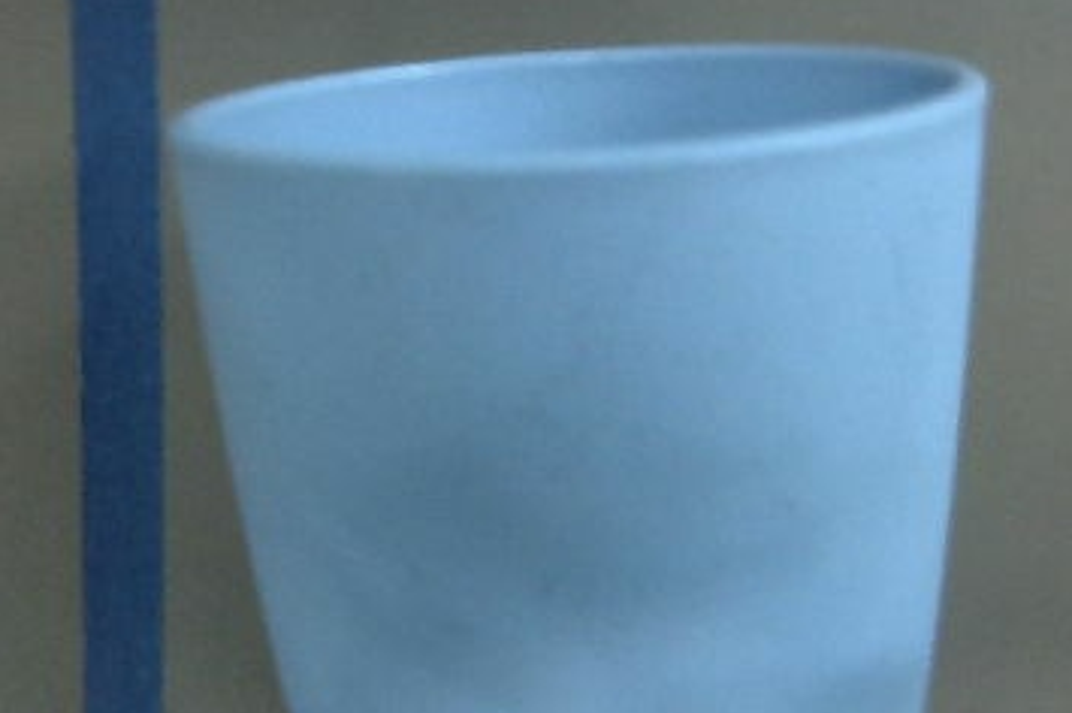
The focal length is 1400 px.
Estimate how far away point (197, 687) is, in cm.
18.4
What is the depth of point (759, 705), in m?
0.139
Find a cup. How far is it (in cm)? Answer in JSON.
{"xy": [587, 333], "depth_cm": 12.5}
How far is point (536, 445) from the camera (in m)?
0.128
